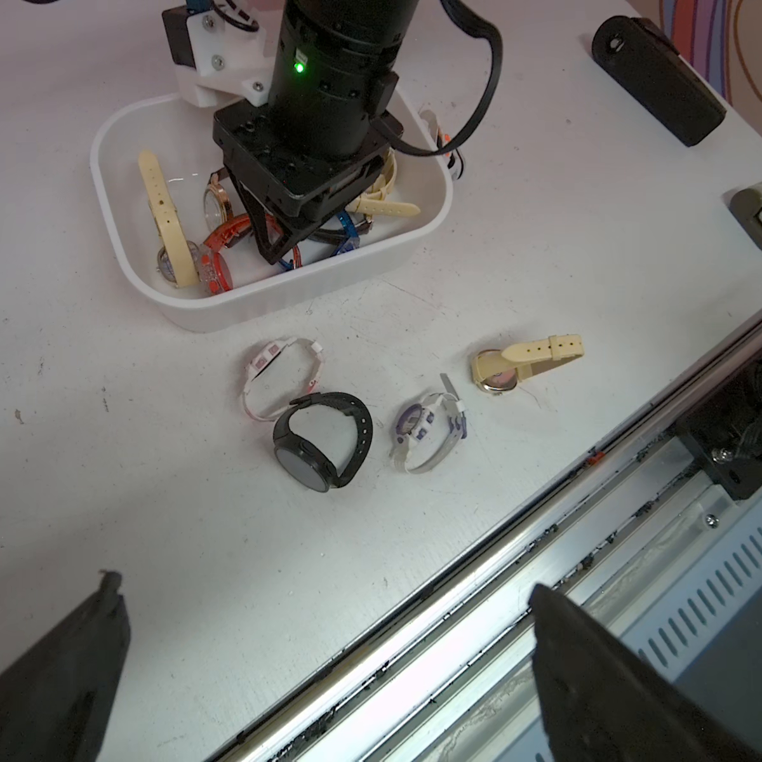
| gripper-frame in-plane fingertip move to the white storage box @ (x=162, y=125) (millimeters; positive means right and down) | (-120, -100) |
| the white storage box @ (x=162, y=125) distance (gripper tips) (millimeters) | 342 |
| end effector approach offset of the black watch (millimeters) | 154 |
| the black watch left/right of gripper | left |
